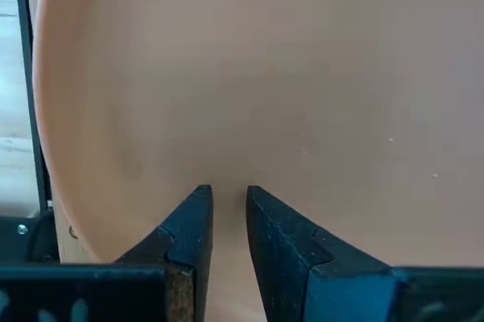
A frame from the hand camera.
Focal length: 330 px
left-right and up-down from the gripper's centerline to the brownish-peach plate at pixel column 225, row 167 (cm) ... left: 0.3 and up: 1.0
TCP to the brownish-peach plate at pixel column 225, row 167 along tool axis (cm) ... 0.6
